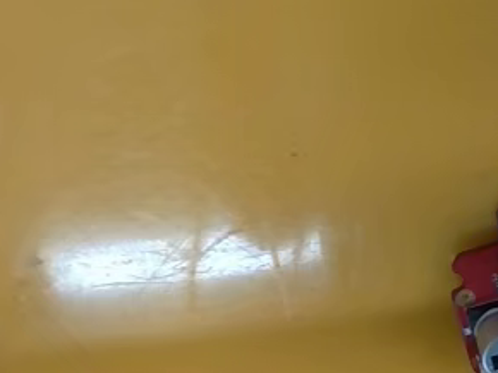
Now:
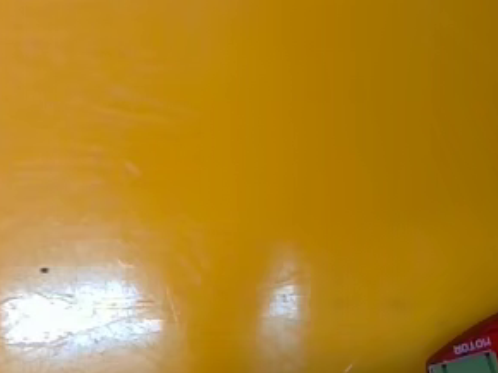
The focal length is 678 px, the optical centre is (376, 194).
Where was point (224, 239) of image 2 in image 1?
[391, 137]
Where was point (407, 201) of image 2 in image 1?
[490, 115]
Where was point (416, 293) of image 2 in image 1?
[492, 168]
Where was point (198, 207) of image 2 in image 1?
[379, 119]
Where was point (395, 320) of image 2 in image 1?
[479, 185]
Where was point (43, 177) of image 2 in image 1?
[302, 104]
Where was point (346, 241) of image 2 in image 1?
[455, 138]
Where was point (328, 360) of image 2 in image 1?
[441, 209]
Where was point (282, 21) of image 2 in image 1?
[432, 21]
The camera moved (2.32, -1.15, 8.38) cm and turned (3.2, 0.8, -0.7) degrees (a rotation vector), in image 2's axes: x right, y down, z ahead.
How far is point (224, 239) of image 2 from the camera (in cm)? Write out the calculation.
In image 1: (391, 137)
Lens distortion: small
With the camera's turn undone = (391, 137) rotated by (-3.2, -0.8, 0.7) degrees = (382, 175)
Disparity in x = 382 - 224 = 158 px
Pixels from centre = 382 - 376 = 6 px
Depth = (focal length · move right - pixels from centre · move ahead) / disparity = (678 · 2.32 - 6 · 8.38) / 158 = (1572.96 - 50.28) / 158 = 1522.68 / 158 = 9.6 cm
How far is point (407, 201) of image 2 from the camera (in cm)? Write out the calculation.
In image 1: (490, 115)
Lens distortion: small
With the camera's turn undone = (490, 115) rotated by (-3.2, -0.8, 0.7) degrees = (480, 155)
Disparity in x = 480 - 407 = 73 px
Pixels from centre = 480 - 376 = 104 px
Depth = (focal length · move right - pixels from centre · move ahead) / disparity = (678 · 2.32 - 104 · 8.38) / 73 = (1572.96 - 871.52) / 73 = 701.44 / 73 = 9.6 cm
